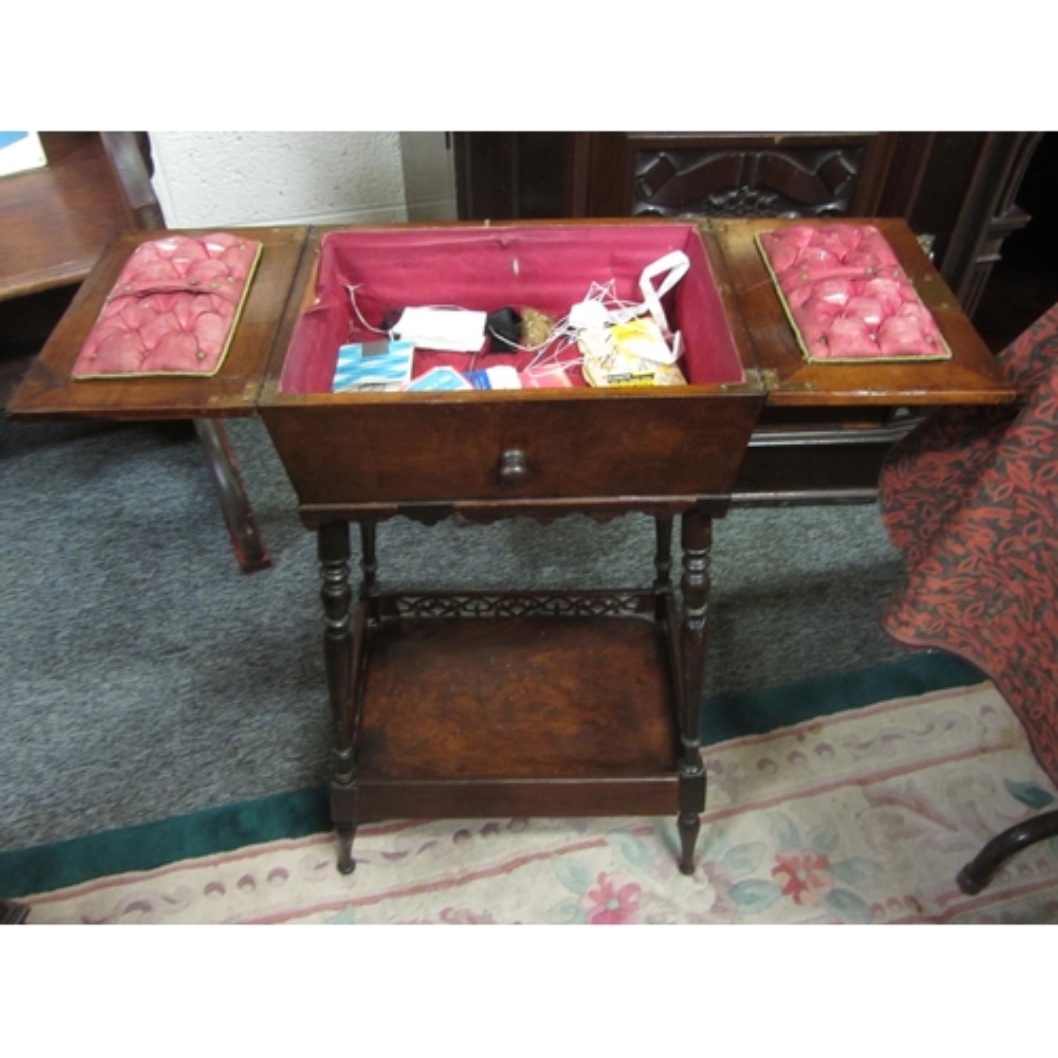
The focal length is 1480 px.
What is the longest measurement of the white paper tag located at (443,329)?
Answer:
0.09m
Ignore everything else; how wide is the open table lid located at (866,375)?
Answer:
0.19m
Estimate the pink fabric interior lid located at (849,295)'s real width, not how big it looks in the image.
Answer:
0.14m
Give the true size of the open table lid located at (866,375) along its longest axis.
Answer:
0.34m
Let me know the depth of the dark carved cabinet located at (764,183).
Answer:
1.92m
